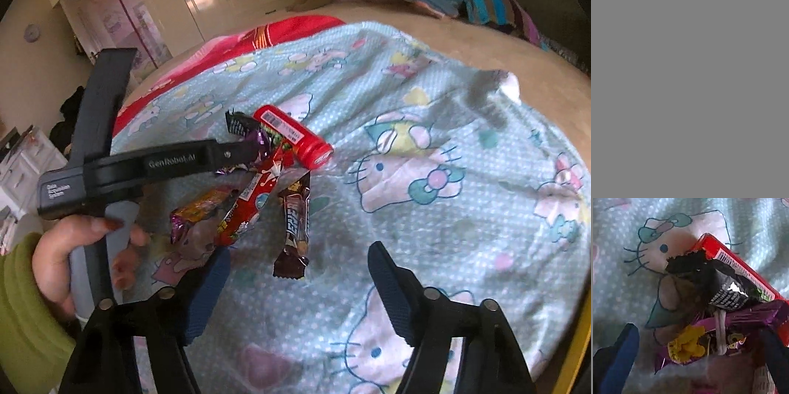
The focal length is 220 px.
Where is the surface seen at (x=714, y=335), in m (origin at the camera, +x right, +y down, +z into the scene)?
(0.013, 0.022, 0.122)

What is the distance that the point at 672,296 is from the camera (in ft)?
0.489

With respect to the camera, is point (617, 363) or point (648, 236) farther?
point (648, 236)

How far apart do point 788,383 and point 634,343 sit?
73mm

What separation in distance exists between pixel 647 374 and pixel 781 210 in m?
0.241

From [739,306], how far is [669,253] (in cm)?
7.0

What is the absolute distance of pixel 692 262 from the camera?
11.9 cm

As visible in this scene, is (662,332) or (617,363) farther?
(662,332)

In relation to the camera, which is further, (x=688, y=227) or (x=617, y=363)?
(x=688, y=227)

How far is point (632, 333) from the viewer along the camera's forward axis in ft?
0.340

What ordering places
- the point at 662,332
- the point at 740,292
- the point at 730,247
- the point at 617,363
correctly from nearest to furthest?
1. the point at 617,363
2. the point at 740,292
3. the point at 662,332
4. the point at 730,247

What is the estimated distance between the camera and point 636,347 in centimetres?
10.6

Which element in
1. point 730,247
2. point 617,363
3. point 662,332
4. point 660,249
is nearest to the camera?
point 617,363

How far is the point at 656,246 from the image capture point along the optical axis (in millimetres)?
161

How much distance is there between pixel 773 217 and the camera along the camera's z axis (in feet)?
0.761

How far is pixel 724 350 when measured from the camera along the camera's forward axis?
0.120 metres

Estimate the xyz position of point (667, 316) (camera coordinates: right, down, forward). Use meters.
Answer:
(-0.015, 0.013, 0.144)

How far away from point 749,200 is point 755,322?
0.582ft

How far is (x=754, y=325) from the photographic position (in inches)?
4.63

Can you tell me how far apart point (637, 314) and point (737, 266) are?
0.074 m

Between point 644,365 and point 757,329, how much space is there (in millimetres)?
69

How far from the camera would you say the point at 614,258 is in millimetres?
138

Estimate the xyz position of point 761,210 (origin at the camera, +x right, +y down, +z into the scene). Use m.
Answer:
(0.082, -0.099, 0.231)
